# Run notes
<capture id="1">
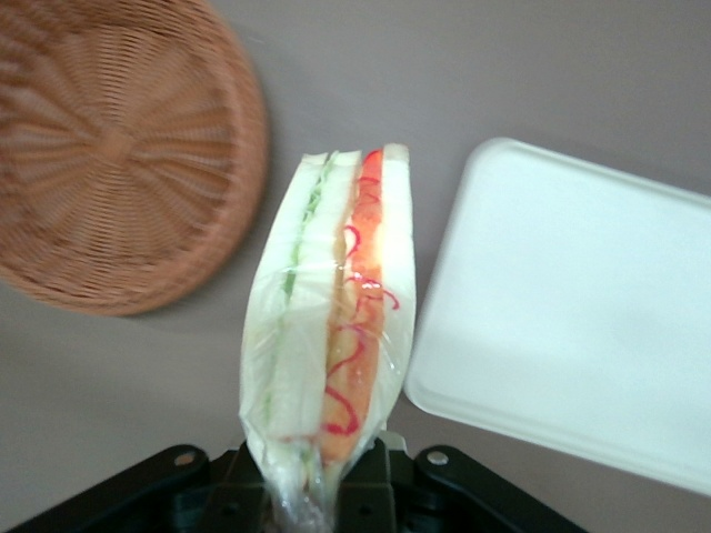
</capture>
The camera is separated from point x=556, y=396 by 42 cm.
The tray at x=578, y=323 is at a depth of 41 cm.
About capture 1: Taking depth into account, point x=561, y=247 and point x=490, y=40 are 20 cm apart.
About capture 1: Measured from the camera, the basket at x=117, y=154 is 39 cm away.
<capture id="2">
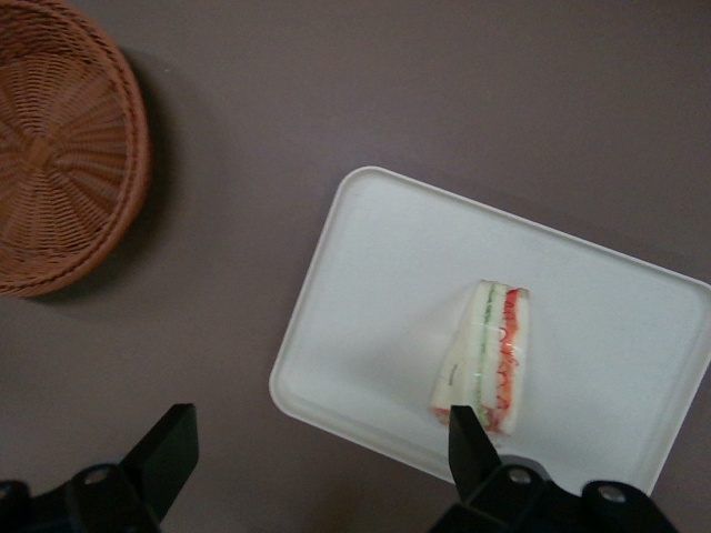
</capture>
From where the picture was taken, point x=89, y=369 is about 48 cm away.
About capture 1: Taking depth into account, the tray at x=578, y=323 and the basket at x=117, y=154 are 46 cm apart.
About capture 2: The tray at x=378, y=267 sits 43 cm from the camera.
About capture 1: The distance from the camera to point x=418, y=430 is 43 cm.
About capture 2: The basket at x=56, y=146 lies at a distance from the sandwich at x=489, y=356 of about 50 cm.
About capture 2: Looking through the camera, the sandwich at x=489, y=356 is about 41 cm away.
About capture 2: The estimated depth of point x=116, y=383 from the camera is 47 cm.
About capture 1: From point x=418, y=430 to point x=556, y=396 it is 14 cm.
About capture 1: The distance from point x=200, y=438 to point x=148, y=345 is 11 cm.
